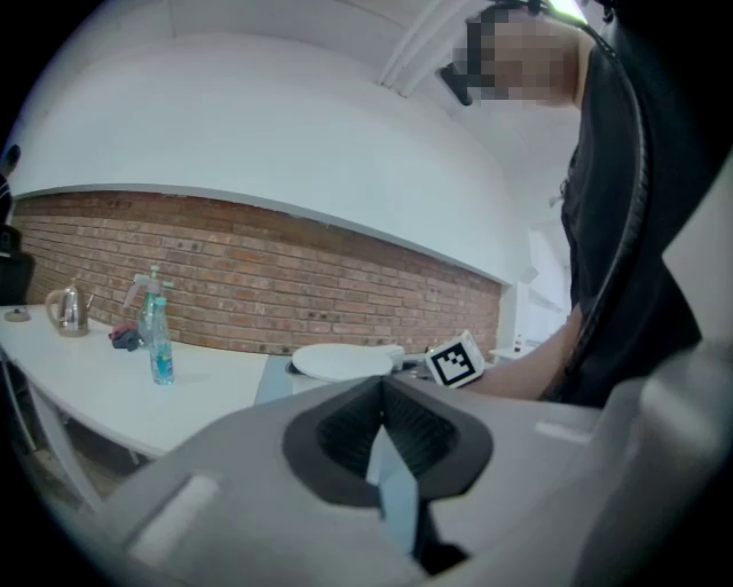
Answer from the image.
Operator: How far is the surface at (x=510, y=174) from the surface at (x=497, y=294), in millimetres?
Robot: Around 1550 millimetres.
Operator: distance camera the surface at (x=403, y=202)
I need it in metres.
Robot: Approximately 0.911 metres.
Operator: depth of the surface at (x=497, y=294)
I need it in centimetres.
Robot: Maybe 162.0 centimetres.
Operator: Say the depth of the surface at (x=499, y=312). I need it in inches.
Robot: That's 64.4 inches.
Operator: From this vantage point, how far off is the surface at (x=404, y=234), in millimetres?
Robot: About 907 millimetres.
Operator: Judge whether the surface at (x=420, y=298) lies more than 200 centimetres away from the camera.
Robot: No.
